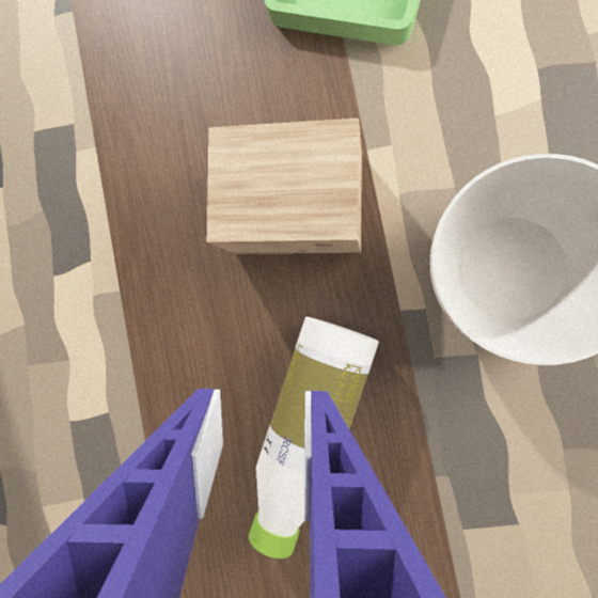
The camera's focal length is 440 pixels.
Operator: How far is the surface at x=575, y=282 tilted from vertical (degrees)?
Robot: 45 deg
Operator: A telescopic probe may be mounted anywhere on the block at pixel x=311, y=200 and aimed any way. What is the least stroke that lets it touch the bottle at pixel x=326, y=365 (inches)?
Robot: 1.8 inches
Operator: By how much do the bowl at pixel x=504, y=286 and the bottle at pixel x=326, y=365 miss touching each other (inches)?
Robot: 1.7 inches
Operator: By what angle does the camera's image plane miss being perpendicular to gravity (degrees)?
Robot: 10 deg
